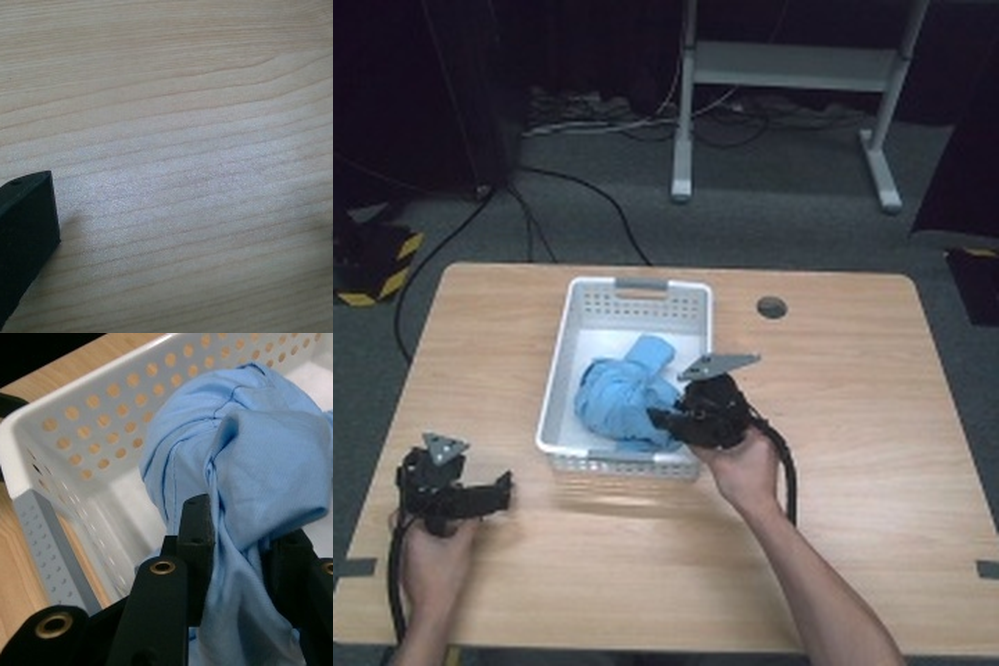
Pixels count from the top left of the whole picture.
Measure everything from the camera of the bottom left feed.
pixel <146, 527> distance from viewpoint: 21.4 cm.
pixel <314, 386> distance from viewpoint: 25.3 cm.
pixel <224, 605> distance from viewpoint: 7.6 cm.
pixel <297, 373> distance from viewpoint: 26.6 cm.
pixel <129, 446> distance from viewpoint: 23.1 cm.
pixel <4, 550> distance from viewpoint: 23.7 cm.
